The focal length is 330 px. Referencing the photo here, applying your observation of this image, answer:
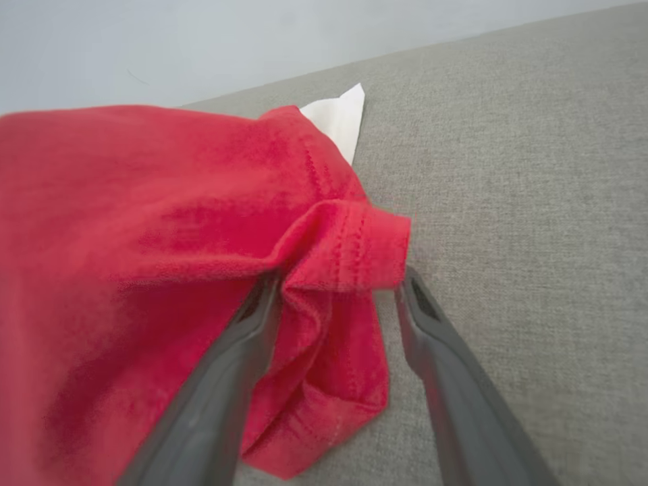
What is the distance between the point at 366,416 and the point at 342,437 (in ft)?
0.03

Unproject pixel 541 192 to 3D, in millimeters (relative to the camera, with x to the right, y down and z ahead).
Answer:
(93, -22, 134)

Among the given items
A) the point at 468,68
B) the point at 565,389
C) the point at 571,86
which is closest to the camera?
the point at 565,389

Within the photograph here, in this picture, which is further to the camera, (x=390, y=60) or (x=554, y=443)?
(x=390, y=60)

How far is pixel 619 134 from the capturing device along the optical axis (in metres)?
0.14

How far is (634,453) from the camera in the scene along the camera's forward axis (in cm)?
7.3

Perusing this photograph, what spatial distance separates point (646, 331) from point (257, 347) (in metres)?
0.12

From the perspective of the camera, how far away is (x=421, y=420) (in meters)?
0.10

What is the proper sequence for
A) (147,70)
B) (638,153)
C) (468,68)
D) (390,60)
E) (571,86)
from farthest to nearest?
(147,70) > (390,60) > (468,68) > (571,86) > (638,153)

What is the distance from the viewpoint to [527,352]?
10.0 cm

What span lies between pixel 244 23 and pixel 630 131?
52.8cm

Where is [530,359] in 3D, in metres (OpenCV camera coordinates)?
(0.067, 0.038, 0.098)

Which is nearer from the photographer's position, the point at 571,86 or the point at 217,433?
the point at 217,433

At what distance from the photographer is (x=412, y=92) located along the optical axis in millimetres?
239

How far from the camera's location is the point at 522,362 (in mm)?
99

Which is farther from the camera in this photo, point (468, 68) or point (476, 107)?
point (468, 68)

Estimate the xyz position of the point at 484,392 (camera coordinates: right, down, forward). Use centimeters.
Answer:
(3.3, 3.1, 6.3)

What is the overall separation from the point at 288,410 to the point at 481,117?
7.11 inches

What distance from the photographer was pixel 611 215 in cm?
11.5

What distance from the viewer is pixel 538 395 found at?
91mm

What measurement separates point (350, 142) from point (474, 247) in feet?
0.39

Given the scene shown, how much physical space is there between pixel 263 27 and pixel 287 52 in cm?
4.5

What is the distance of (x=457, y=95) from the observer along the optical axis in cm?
21.1
